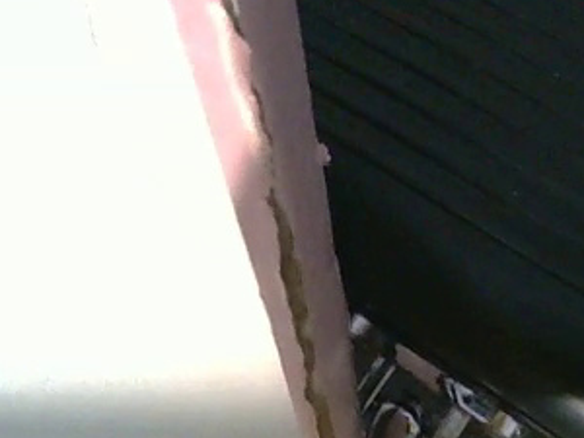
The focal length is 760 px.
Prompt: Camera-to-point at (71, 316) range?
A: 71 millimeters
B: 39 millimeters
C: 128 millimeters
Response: C

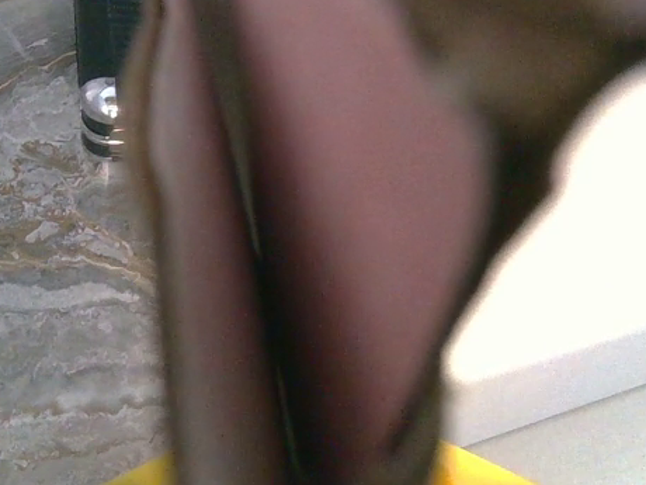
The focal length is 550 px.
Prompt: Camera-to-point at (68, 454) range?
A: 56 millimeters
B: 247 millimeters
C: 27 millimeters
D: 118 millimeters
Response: B

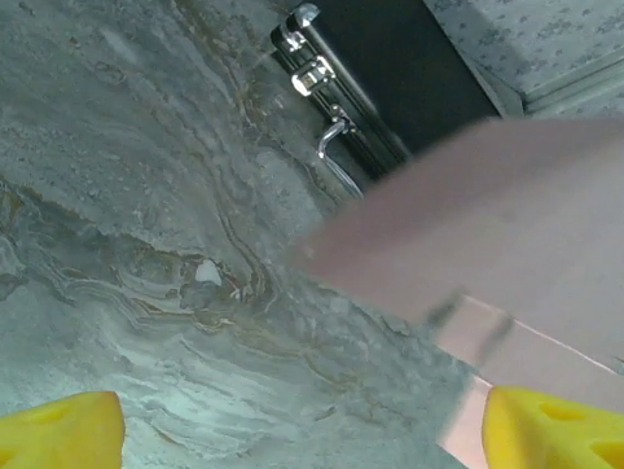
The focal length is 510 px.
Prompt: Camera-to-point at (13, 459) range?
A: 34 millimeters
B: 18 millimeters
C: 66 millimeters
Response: C

